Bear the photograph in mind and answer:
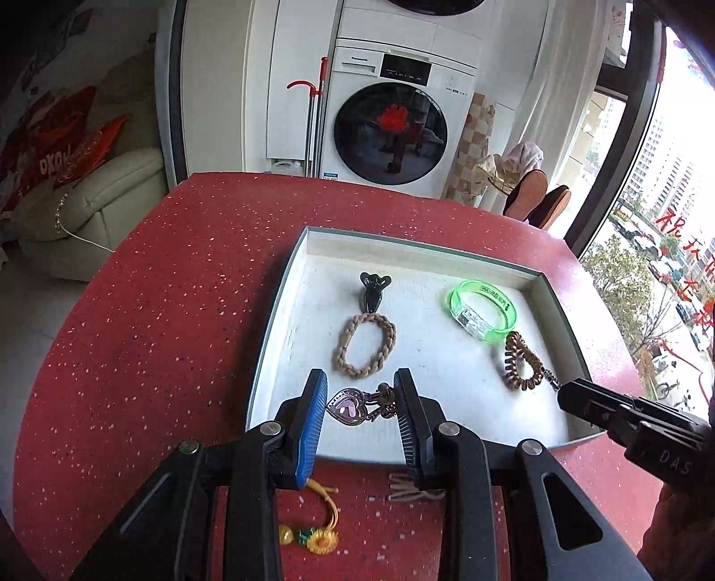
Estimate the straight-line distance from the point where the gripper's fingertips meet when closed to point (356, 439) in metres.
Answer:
0.071

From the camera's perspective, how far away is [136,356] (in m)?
0.180

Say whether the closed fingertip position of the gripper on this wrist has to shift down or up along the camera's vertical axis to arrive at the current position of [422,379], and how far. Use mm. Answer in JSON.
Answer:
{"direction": "down", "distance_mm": 24}

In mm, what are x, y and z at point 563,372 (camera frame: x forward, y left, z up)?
(229, -215, -71)

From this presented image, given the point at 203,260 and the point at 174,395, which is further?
the point at 203,260

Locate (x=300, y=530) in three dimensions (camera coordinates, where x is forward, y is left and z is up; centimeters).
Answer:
(12.7, 3.8, -14.0)

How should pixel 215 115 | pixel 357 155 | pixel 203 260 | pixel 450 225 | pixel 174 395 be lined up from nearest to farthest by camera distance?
pixel 174 395 → pixel 203 260 → pixel 450 225 → pixel 215 115 → pixel 357 155

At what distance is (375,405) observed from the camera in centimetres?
12.5

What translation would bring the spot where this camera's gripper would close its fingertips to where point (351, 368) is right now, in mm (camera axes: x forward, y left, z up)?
(72, 6, -12)

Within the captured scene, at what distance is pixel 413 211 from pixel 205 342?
339mm

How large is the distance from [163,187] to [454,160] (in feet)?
4.407

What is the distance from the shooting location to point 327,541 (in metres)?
0.120

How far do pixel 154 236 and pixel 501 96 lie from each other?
56.33 inches

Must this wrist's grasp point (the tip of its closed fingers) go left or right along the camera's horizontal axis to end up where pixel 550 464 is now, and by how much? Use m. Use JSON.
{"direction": "right", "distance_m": 0.056}

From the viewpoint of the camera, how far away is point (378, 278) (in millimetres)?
246

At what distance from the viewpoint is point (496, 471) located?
0.208ft

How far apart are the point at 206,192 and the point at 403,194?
1.079 ft

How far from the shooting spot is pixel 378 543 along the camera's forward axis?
12.8 cm

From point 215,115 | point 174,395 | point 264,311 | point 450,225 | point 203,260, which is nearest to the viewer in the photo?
point 174,395

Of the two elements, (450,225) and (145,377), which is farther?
(450,225)

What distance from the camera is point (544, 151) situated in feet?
2.754

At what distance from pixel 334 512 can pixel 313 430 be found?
9.7cm

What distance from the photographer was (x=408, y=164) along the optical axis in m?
1.129

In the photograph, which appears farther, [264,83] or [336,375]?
[264,83]

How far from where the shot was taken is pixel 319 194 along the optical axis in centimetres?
39.3

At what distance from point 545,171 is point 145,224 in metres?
1.314

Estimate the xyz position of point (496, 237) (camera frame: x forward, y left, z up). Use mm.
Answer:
(396, -217, 109)
